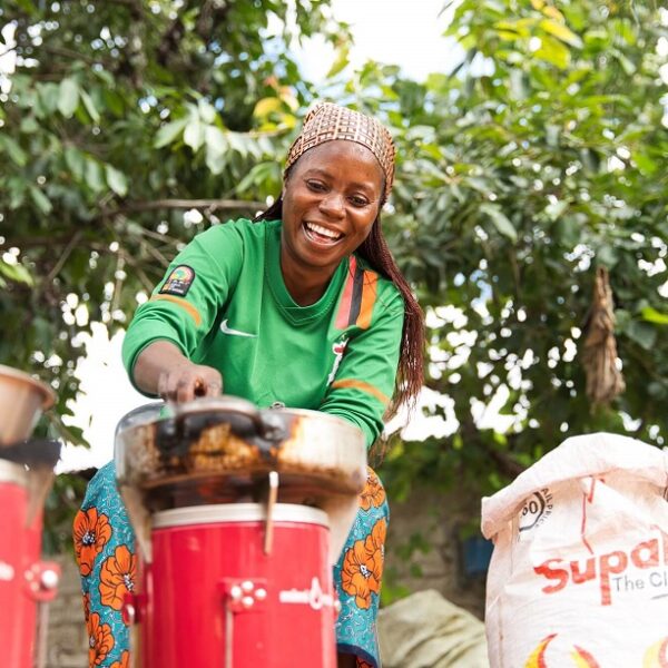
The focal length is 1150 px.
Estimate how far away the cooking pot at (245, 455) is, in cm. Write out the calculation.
Edge pixels: (115, 455), (365, 449)
Physical span ≈ 29.3 cm
Span in pixels = √((365 − 115)² + (455 − 449)²) = 250 px
Distance from the camera = focal length × physical span / span in pixels = 1150 × 29.3 / 250 = 134.8 cm
